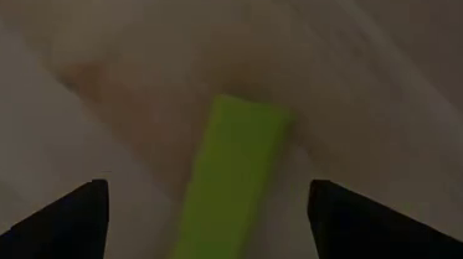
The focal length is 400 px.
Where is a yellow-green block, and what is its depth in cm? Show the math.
Pixel: (227, 202)
Edges: (187, 191), (256, 214)
Size in the image = sqrt((256 - 187)**2 + (214 - 191)**2) = 73 px
Real size ~ 3.0 cm
Distance = focal length * real size / size in the image = 400 * 3.0 / 73 = 16.4 cm
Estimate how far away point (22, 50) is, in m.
0.160
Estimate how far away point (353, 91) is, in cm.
15.1
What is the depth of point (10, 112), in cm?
16.4
